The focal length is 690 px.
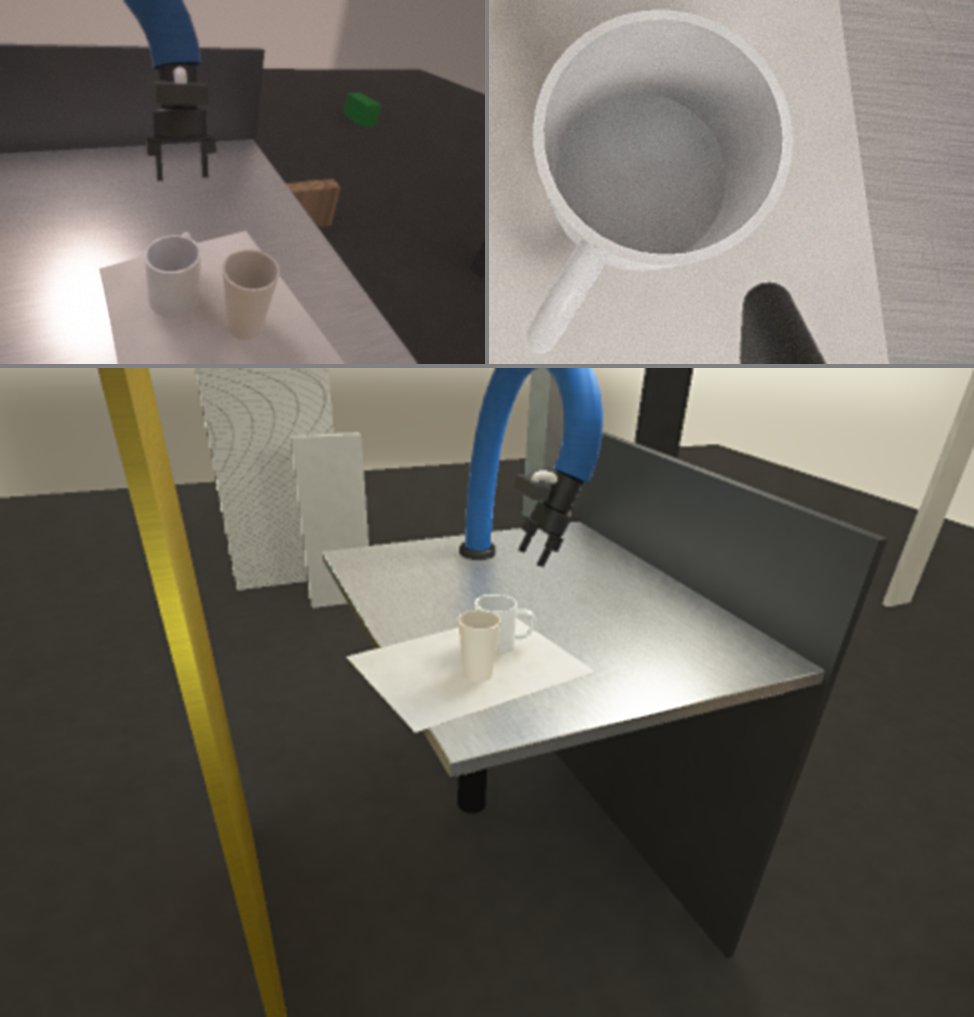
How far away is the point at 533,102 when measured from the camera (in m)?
0.276

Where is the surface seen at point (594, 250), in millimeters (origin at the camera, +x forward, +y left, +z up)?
(200, 40, -20)

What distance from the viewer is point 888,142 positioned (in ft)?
1.007

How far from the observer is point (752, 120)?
233mm

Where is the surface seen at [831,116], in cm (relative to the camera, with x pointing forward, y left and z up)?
(30.2, -4.2, 2.8)

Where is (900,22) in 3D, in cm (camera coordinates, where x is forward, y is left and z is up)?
(31.7, -7.4, 7.1)

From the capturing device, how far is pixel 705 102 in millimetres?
265

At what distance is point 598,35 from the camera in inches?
7.78

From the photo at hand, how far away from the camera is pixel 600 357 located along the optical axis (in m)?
0.267

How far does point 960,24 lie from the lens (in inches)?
12.69

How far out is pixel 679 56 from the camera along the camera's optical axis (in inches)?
9.20

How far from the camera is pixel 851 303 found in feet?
0.958
